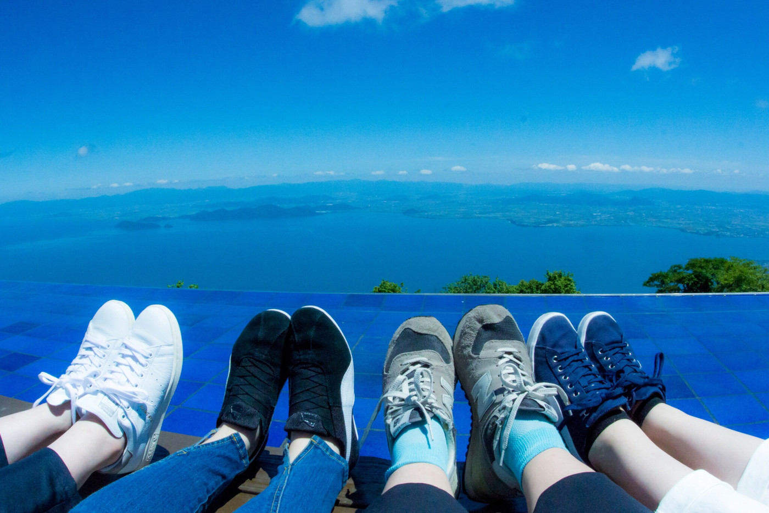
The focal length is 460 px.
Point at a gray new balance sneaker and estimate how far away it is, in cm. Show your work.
Position in the image: (495, 395)
Edge pixels: (494, 500), (495, 305)
Apparent span = sqrt((495 - 494)^2 + (500 - 305)^2) = 195 px
True span: about 23.6 cm
Depth = focal length * true span / apparent span = 460 * 23.6 / 195 = 55.7 cm
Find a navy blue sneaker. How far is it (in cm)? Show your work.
Position in the image: (574, 382)
Edge pixels: (543, 315), (588, 460)
Apparent span = sqrt((588 - 543)^2 + (460 - 315)^2) = 152 px
True span: about 19.2 cm
Depth = focal length * true span / apparent span = 460 * 19.2 / 152 = 58.1 cm
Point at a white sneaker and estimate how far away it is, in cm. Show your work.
Position in the image: (139, 386)
Edge pixels: (115, 472), (161, 306)
Apparent span = sqrt((161 - 115)^2 + (472 - 306)^2) = 172 px
True span: about 21.9 cm
Depth = focal length * true span / apparent span = 460 * 21.9 / 172 = 58.6 cm
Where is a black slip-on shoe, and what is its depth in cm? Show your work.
Position in the image: (321, 380)
Edge pixels: (307, 306), (351, 469)
Apparent span = sqrt((351 - 307)^2 + (469 - 306)^2) = 169 px
True span: about 22.9 cm
Depth = focal length * true span / apparent span = 460 * 22.9 / 169 = 62.3 cm
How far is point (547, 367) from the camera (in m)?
0.623
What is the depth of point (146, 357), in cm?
61.3
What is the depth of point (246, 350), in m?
0.649
